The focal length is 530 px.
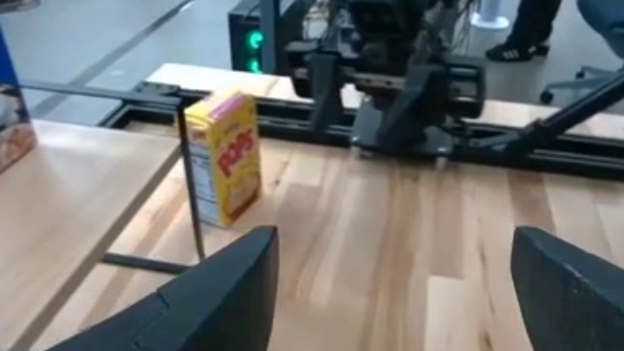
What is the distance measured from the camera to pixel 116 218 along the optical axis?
337 millimetres

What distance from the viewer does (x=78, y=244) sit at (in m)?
0.32

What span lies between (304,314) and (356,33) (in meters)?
0.25

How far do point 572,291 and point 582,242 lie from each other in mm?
516

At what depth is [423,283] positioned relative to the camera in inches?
19.20

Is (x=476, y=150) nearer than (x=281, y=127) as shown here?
Yes

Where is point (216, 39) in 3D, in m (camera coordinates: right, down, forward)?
(-0.583, -0.843, 3.298)

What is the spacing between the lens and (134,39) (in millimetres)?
3287

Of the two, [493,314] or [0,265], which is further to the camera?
[493,314]

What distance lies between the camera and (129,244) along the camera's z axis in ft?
1.75

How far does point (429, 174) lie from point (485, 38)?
115.58 inches

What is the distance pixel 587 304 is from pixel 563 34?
3813 millimetres

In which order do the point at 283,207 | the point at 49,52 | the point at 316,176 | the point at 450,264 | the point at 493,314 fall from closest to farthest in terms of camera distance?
the point at 493,314
the point at 450,264
the point at 283,207
the point at 316,176
the point at 49,52

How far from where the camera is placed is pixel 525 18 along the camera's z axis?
2964mm

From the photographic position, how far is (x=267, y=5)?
5.542ft

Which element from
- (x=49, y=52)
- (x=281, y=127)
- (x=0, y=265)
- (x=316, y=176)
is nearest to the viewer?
(x=0, y=265)

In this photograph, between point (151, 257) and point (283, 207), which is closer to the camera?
point (151, 257)

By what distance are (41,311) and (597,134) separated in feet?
2.23

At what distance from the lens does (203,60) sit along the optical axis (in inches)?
119.69

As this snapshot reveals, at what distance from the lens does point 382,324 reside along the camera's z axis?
0.45 m

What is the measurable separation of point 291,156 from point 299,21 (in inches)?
62.57

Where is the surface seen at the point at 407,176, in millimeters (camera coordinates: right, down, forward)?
(116, 1, 630)

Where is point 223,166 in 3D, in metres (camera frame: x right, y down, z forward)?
(-0.084, -0.009, 0.518)
